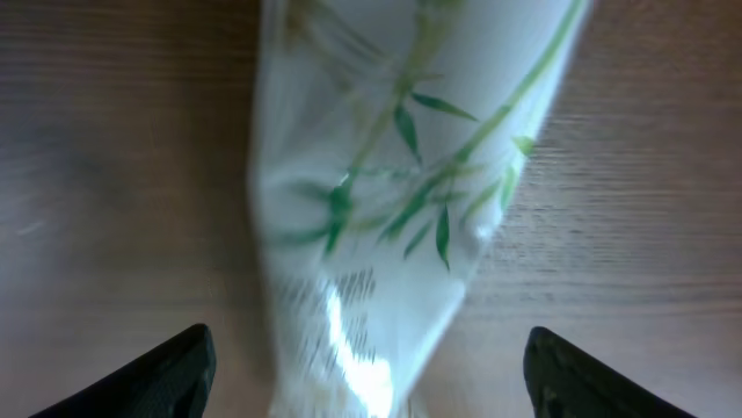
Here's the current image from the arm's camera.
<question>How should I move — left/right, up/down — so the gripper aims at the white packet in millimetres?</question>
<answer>12 right, then 58 up</answer>
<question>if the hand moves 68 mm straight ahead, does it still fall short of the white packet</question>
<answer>No.</answer>
